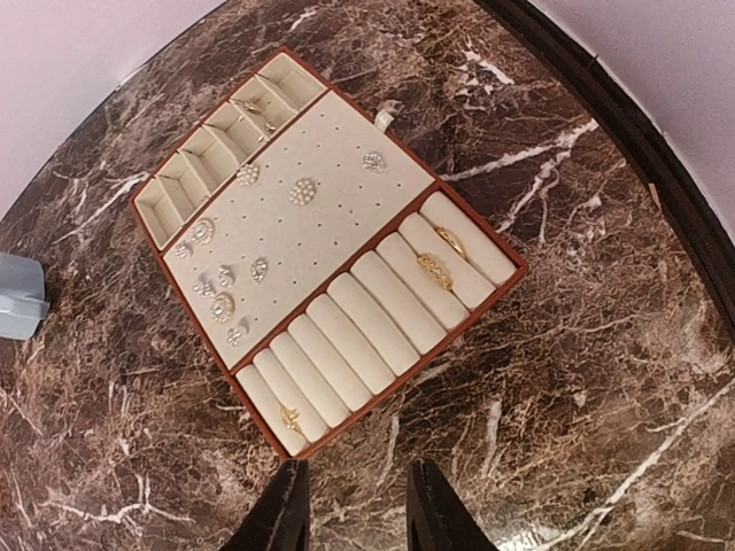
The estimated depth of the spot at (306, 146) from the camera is 214 millimetres.
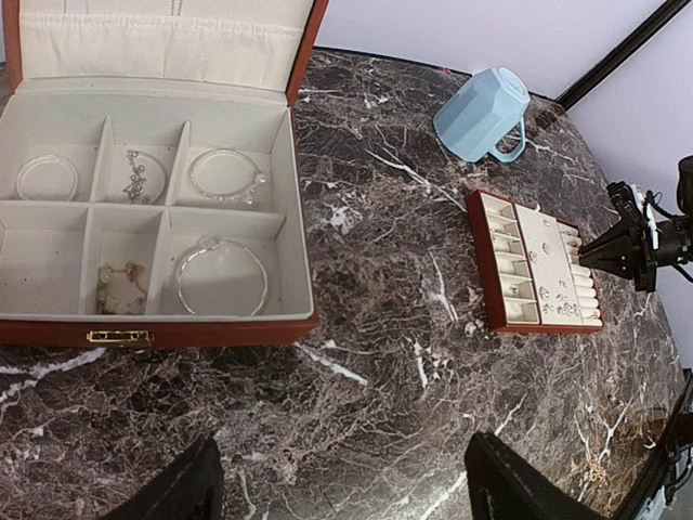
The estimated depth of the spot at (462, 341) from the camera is 325 millimetres.
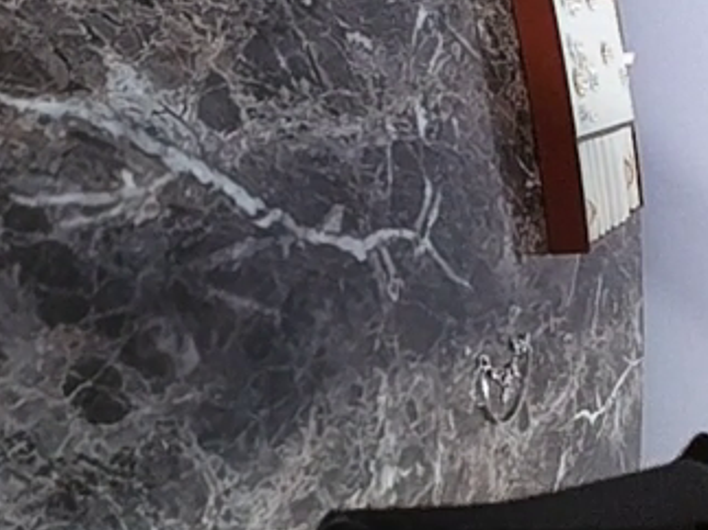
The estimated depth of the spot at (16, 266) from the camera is 147 millimetres.
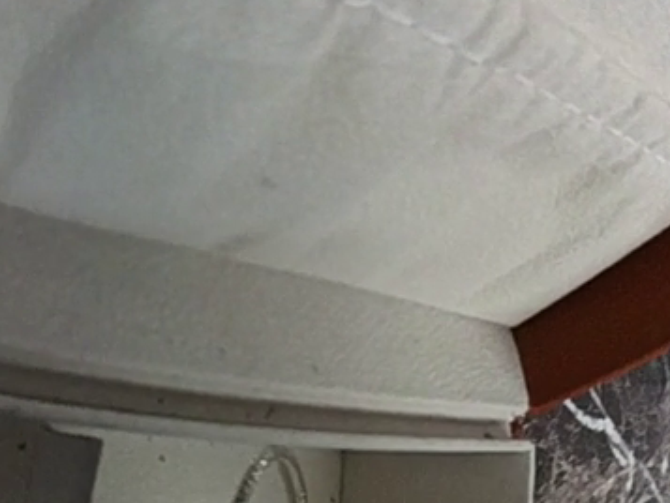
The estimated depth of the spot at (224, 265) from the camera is 86 millimetres.
